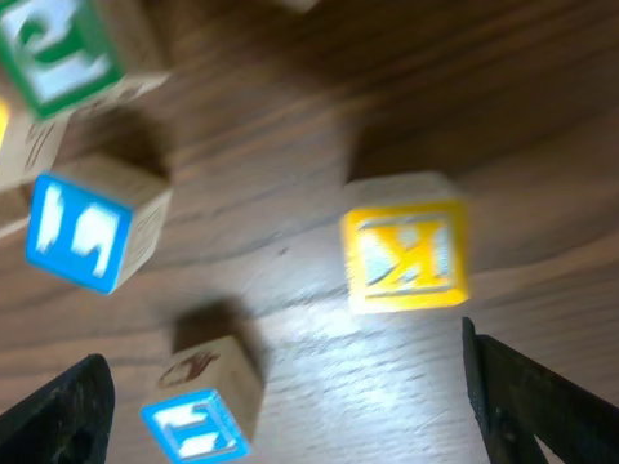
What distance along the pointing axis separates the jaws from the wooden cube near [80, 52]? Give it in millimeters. about 41 millimeters
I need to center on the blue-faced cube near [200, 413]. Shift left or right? left
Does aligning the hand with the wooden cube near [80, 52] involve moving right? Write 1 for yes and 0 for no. 0
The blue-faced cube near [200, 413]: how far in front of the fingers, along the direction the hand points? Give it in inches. about 1.1 inches
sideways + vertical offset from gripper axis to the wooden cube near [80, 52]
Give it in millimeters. left by 50 millimeters; up by 68 millimeters
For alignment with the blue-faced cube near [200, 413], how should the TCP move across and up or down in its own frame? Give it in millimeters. left by 26 millimeters; down by 42 millimeters
